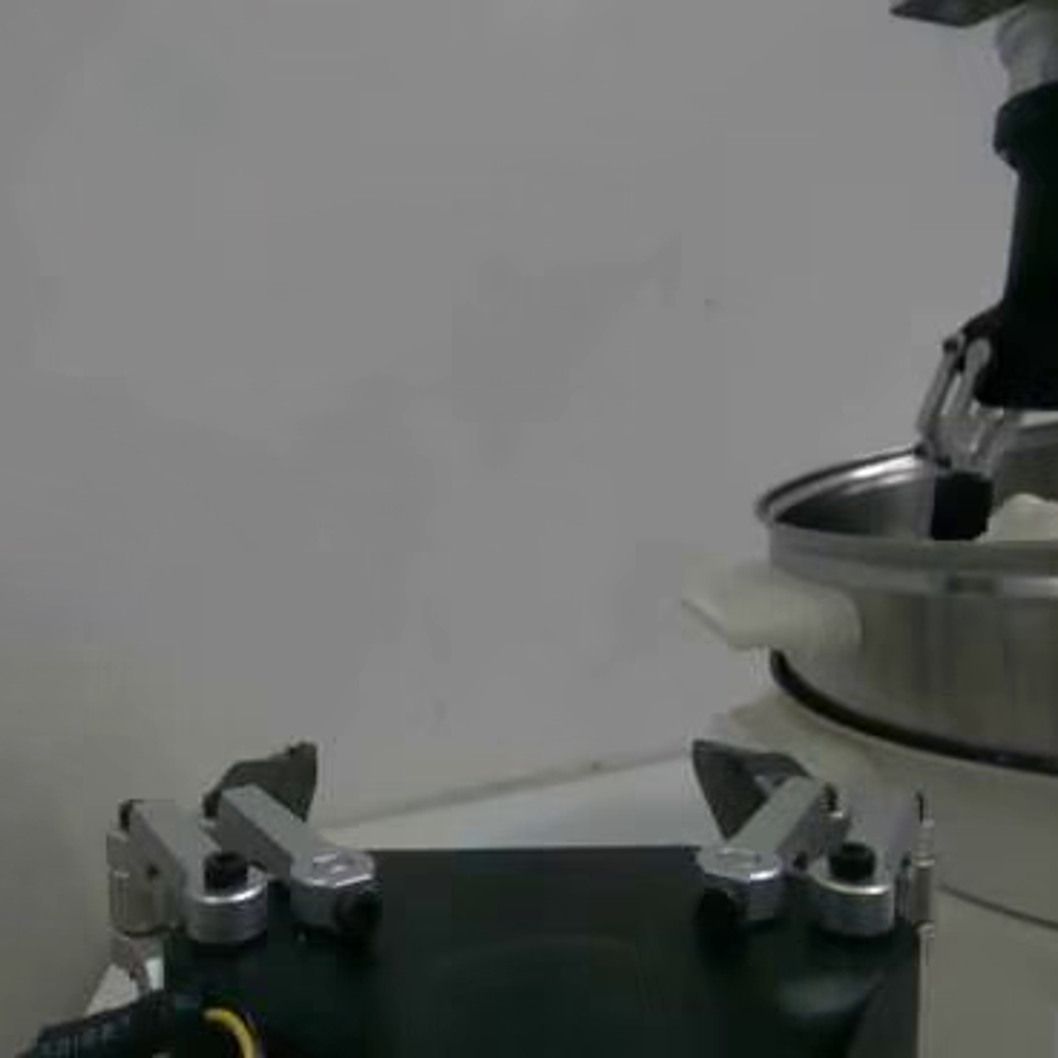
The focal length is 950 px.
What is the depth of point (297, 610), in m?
0.69
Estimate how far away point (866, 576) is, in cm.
32.5
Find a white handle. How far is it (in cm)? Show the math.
Position in the image: (769, 610)
Opposite edges: (685, 604), (854, 613)
Apparent size = √((854 - 685)² + (613 - 604)²) = 169 px
True size ≈ 6.8 cm
Distance = focal length × true size / apparent size = 950 × 6.8 / 169 = 38.2 cm
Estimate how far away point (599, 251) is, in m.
0.66
